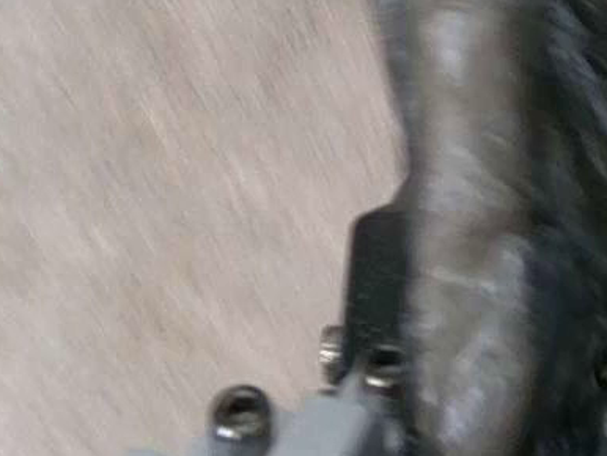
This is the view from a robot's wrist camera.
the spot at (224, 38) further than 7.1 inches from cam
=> Yes.
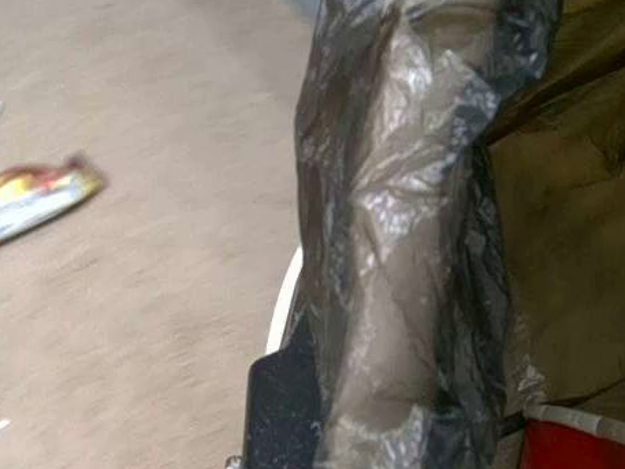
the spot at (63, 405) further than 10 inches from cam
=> Yes.
